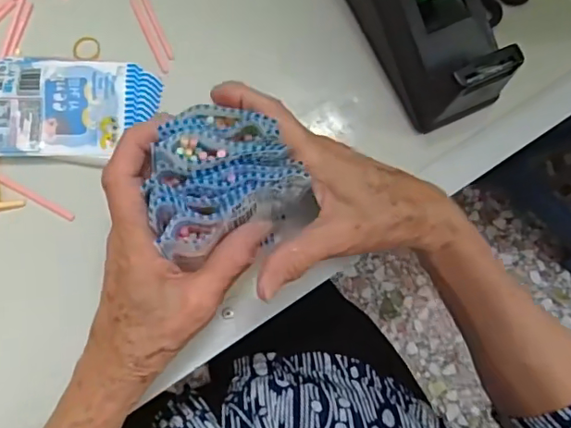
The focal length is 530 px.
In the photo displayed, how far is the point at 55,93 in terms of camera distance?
35.1 cm

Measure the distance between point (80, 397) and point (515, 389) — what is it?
0.830 feet

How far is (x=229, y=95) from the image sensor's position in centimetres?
29.2

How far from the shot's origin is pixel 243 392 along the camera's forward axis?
1.399 feet

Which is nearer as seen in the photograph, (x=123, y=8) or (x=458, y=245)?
(x=458, y=245)

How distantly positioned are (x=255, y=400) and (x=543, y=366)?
0.199m

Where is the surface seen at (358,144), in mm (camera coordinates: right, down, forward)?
(51, -49, 371)

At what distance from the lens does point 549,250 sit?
1.012 metres

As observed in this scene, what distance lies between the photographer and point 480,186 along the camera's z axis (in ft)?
3.439

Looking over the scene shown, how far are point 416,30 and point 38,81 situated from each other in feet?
0.838

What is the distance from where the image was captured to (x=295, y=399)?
41.3 centimetres

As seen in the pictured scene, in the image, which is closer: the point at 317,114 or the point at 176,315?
the point at 176,315

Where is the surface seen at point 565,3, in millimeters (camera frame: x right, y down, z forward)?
(198, -150, 375)

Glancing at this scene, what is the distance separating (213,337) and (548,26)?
1.042ft

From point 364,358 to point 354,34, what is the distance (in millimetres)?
288

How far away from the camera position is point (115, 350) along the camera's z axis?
279mm

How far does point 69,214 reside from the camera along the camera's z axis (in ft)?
1.153

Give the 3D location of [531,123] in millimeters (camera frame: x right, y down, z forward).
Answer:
(171, -64, 377)

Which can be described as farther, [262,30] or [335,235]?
[262,30]

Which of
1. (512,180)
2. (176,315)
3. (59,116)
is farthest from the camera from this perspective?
(512,180)

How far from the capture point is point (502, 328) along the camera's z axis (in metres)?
0.326

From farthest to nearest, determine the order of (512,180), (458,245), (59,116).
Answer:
(512,180) → (59,116) → (458,245)

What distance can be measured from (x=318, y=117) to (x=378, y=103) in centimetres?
4.3
